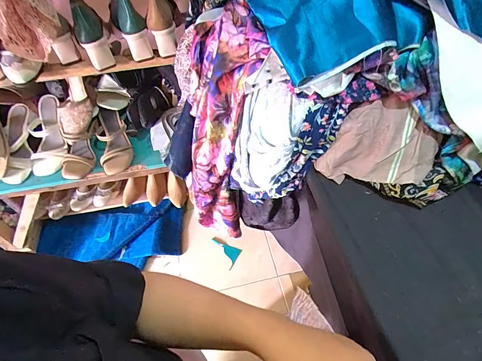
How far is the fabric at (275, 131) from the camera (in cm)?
52.3
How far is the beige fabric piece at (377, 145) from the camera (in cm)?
46.8
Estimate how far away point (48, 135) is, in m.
0.826
